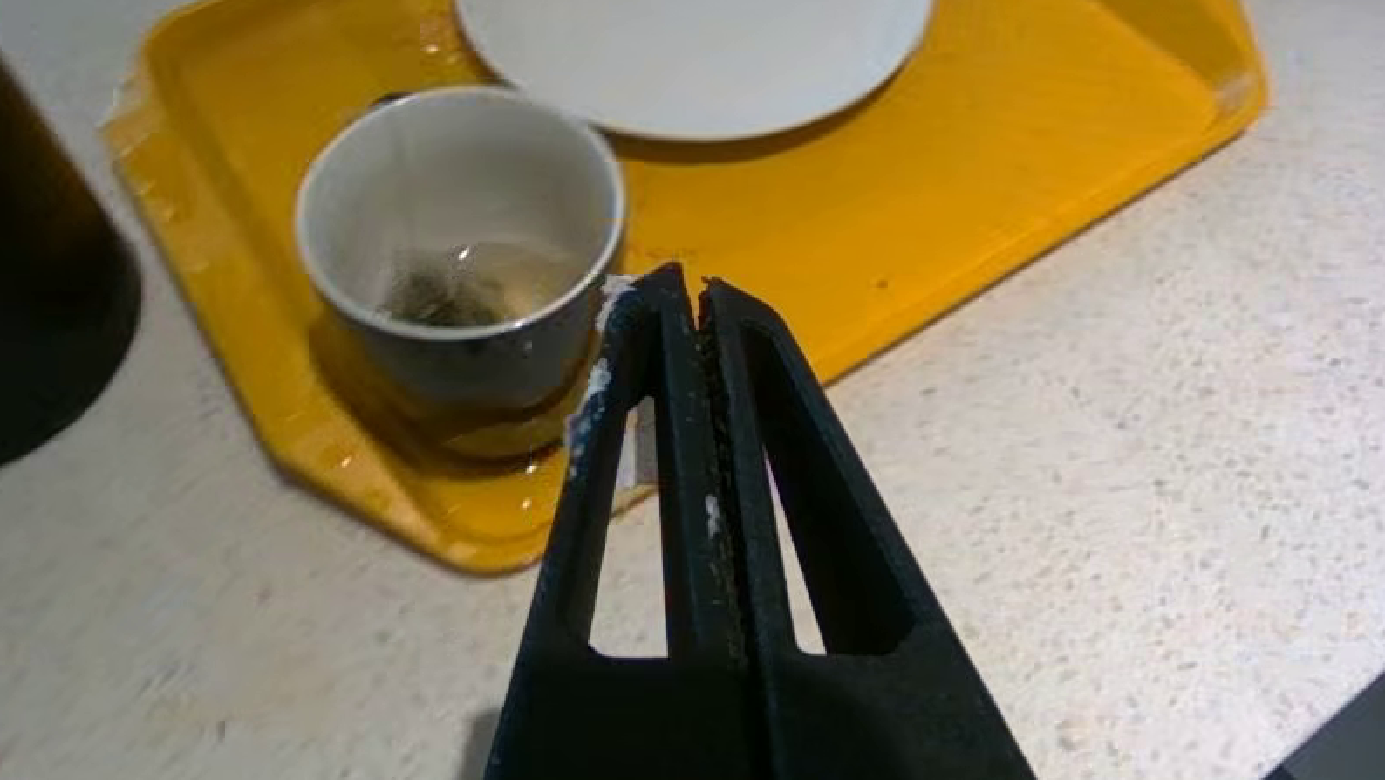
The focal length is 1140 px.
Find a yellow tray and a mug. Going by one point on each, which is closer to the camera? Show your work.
Yellow tray: pixel (1042, 65), depth ≈ 47.5 cm
Mug: pixel (463, 238), depth ≈ 36.6 cm
Comparison: 36.6 < 47.5
Closer to the camera: mug
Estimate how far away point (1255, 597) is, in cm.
34.6
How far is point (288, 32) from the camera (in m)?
0.489
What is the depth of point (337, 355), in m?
0.374
